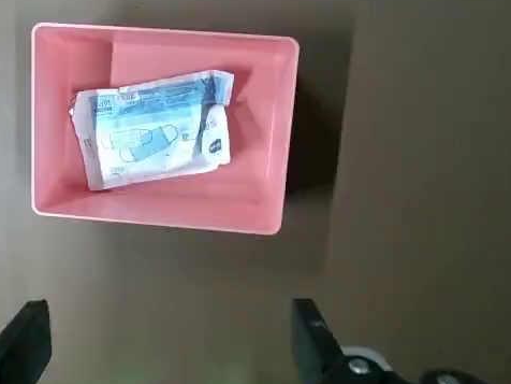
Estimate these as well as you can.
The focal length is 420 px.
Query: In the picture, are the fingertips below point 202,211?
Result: Yes
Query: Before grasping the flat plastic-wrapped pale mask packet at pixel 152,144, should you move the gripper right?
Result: No
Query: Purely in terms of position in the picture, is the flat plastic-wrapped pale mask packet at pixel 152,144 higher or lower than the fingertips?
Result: Higher
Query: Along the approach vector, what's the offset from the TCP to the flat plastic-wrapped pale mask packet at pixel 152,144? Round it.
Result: Approx. 44cm
